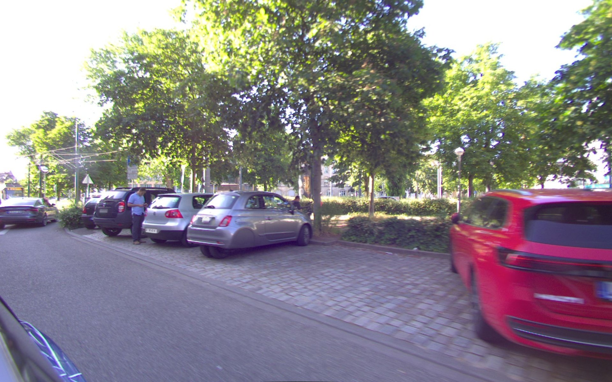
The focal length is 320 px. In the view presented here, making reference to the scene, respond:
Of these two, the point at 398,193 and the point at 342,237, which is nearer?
the point at 342,237

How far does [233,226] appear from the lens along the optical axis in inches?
265

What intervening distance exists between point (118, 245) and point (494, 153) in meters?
24.1

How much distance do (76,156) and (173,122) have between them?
38166mm

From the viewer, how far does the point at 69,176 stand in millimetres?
47547

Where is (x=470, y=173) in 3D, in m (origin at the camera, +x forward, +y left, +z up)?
(23.50, -12.52, 1.22)

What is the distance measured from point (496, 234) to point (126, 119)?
13.1m

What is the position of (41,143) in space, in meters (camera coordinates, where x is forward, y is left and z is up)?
(44.75, 36.49, 6.35)

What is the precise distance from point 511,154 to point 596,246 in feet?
79.8

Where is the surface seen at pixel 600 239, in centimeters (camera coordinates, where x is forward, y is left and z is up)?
(213, -200, -32)

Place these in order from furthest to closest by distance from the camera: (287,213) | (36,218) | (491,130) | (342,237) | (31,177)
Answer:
(31,177) > (491,130) > (36,218) > (342,237) > (287,213)

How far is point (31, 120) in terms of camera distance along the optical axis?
5711 cm

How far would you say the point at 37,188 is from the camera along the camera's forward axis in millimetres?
52286

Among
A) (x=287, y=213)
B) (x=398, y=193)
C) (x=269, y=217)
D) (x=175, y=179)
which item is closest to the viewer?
(x=269, y=217)

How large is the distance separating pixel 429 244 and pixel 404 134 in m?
3.89

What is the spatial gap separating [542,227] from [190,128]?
524 inches

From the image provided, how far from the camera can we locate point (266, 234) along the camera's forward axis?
7424 mm

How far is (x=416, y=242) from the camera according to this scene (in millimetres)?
7836

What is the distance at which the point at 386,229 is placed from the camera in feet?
28.5

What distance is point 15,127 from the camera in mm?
58422

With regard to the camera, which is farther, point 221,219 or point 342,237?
point 342,237

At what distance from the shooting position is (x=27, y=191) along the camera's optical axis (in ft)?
186

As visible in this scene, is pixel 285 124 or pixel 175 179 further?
pixel 175 179
